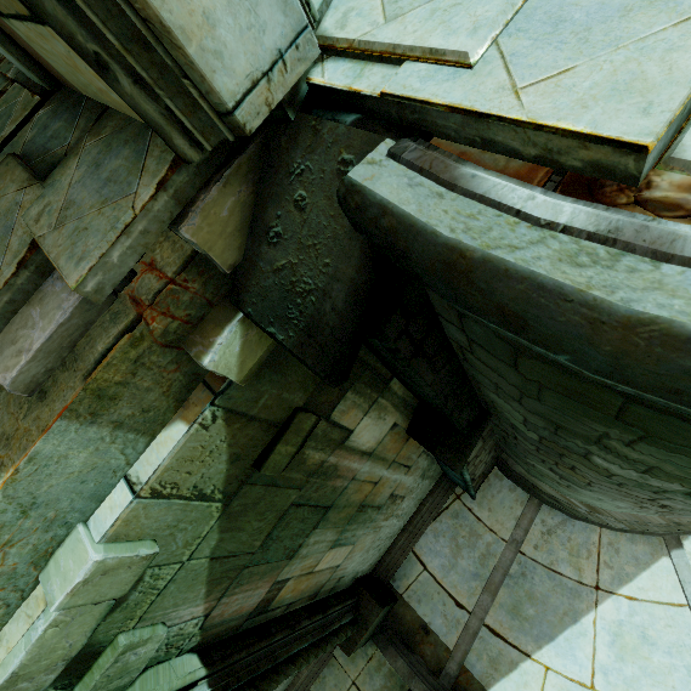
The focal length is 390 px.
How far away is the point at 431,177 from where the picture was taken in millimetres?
1189

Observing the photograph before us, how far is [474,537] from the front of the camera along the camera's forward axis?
775 centimetres

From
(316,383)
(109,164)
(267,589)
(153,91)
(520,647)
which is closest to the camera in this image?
(153,91)

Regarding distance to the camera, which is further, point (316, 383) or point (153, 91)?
point (316, 383)

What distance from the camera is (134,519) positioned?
247 cm

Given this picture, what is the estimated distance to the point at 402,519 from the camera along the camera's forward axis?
7.72 meters

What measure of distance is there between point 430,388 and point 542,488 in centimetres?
584

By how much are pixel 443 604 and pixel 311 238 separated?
324 inches

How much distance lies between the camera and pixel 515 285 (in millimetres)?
978

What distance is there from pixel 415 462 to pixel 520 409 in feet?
12.1

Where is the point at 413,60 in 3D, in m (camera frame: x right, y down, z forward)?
(0.24, -1.01, 1.33)

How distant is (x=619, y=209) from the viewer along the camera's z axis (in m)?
0.97

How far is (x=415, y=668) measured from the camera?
7303 mm

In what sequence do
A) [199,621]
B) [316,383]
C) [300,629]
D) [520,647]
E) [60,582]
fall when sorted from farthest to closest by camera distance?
[520,647]
[300,629]
[199,621]
[316,383]
[60,582]

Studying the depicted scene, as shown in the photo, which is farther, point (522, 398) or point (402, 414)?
point (402, 414)

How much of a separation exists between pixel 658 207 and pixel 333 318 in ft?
3.75

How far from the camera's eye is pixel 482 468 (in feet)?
22.8

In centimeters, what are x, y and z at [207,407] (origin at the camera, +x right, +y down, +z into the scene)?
(-84, 37, 241)

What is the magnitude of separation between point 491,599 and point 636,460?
20.9ft

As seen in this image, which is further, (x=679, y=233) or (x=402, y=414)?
(x=402, y=414)

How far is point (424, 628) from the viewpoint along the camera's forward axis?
7538 millimetres

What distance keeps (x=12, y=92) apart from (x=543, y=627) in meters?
9.88

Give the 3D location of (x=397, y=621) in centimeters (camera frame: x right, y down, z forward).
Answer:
(103, 538, 776)
